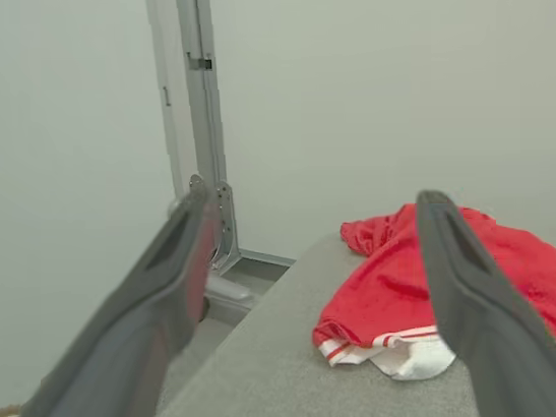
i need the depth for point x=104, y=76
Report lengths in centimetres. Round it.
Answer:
64 cm
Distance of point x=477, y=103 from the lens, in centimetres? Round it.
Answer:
68 cm
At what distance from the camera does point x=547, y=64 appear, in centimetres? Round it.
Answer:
61 cm
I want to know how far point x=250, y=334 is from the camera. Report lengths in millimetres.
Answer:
408 mm
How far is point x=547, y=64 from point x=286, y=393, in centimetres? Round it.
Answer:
53 cm
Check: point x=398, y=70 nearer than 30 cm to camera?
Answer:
no
